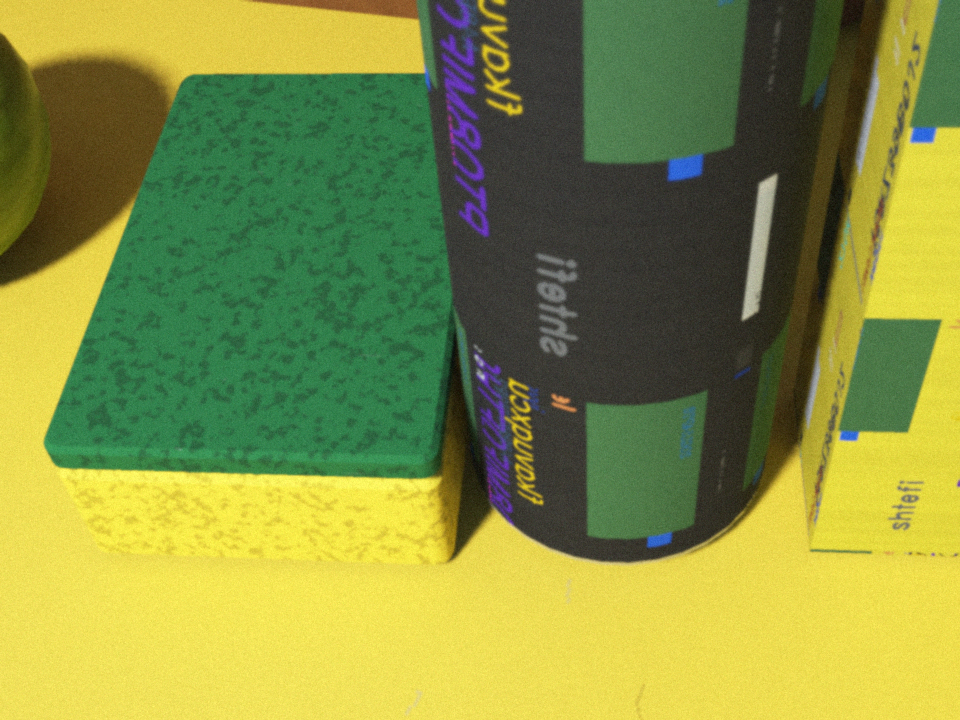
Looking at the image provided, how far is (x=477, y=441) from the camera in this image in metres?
0.215

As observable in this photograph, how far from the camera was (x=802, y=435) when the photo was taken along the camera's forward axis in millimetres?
228

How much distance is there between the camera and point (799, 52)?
0.145 metres

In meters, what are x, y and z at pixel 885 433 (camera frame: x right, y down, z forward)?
(0.061, 0.011, 0.191)

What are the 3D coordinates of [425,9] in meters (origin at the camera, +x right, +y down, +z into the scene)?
(-0.006, -0.042, 0.152)

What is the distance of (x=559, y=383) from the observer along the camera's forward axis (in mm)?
182

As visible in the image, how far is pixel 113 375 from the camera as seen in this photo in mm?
212

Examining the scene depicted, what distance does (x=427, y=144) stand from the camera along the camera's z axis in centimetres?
24.6

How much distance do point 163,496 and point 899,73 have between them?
0.427ft

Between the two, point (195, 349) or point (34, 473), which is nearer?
point (195, 349)

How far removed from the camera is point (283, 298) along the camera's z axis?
8.72 inches

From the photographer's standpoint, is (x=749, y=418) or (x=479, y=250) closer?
(x=479, y=250)

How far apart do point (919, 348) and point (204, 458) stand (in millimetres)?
108

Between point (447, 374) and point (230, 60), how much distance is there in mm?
150

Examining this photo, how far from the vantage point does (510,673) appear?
0.680 ft

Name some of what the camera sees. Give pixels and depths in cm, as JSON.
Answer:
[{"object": "sponge", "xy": [275, 334], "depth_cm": 21.6}]

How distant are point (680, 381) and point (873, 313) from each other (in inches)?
1.08

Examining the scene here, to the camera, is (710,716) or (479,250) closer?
(479,250)
